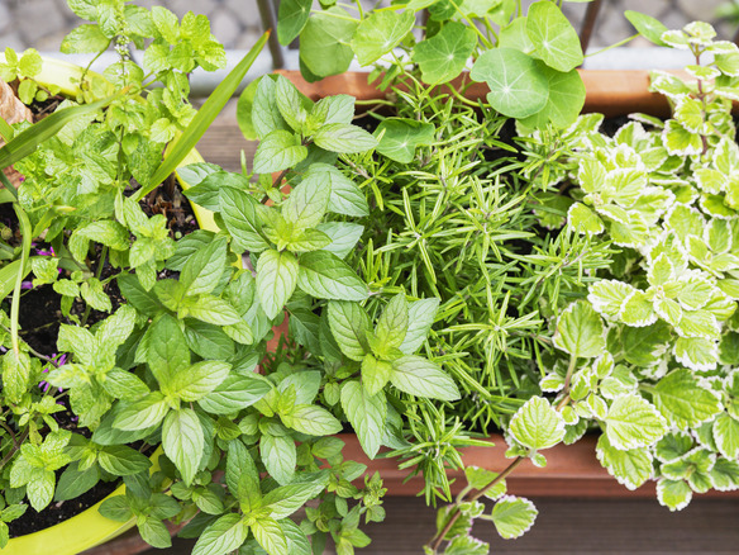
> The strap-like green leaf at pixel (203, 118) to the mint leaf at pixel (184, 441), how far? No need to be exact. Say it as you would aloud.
Six inches.
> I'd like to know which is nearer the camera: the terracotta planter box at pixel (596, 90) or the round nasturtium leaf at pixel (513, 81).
The round nasturtium leaf.
